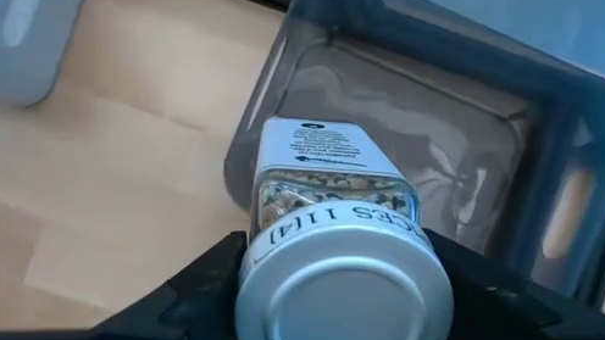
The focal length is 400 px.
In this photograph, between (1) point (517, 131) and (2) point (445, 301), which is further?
(1) point (517, 131)

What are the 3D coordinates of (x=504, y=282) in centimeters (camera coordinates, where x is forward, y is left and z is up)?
(7.4, -3.8, -2.1)

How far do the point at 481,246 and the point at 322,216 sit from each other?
257 mm

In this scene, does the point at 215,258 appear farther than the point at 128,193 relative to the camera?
No

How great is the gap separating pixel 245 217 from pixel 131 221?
81mm

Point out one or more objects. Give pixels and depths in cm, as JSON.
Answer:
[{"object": "white-capped jar", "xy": [325, 185], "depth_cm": 9.7}]

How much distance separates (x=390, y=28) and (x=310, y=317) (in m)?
0.244

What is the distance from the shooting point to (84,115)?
0.279 meters

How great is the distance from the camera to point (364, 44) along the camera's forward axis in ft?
0.978

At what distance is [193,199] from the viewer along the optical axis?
0.927 ft

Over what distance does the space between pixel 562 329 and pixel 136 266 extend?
272mm

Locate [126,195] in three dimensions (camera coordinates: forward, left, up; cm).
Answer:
(27.8, 12.6, -1.8)

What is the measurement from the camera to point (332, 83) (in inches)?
11.70

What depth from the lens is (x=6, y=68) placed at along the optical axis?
0.740 feet

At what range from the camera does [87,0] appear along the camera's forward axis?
284mm

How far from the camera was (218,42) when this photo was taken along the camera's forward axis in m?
0.291

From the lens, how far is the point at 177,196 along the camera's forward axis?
282 mm

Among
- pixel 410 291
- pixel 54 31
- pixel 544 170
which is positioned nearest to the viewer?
pixel 410 291
